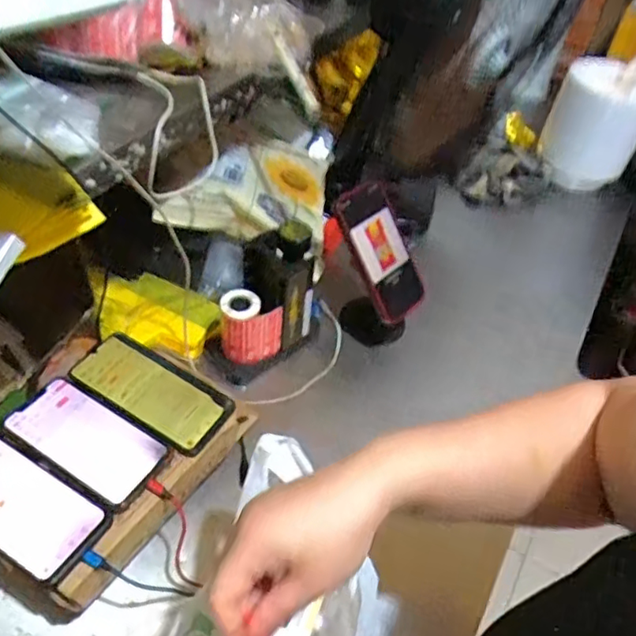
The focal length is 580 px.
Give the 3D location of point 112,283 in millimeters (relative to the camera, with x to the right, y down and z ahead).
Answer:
(-277, -46, 785)

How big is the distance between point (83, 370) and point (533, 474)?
445 mm

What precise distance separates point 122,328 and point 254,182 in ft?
0.843

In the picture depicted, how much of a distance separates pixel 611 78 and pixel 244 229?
759mm

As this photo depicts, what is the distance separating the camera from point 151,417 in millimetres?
583

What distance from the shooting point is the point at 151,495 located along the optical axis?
1.753 ft

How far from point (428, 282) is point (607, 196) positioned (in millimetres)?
395

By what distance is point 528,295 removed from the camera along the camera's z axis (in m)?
1.383

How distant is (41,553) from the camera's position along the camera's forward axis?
48.0 centimetres

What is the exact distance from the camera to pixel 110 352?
61.6 centimetres

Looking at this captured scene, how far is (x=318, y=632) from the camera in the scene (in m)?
0.485

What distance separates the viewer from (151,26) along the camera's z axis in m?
0.616

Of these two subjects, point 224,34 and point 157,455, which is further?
point 224,34

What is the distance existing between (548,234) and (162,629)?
105.1 cm

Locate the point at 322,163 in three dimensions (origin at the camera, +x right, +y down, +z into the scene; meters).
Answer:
(0.007, -0.255, 0.964)

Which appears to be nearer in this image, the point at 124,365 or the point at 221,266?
the point at 124,365

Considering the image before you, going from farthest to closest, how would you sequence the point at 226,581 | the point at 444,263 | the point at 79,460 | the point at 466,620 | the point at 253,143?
1. the point at 444,263
2. the point at 253,143
3. the point at 466,620
4. the point at 79,460
5. the point at 226,581

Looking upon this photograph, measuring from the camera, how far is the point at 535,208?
45.78 inches

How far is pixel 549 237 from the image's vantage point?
1.237 m

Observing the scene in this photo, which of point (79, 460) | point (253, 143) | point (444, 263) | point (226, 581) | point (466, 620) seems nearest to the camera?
point (226, 581)

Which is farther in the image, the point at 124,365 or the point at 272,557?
the point at 124,365

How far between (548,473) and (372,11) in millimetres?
843

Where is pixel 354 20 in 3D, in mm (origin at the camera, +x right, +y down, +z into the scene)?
(65, -525, 1028)
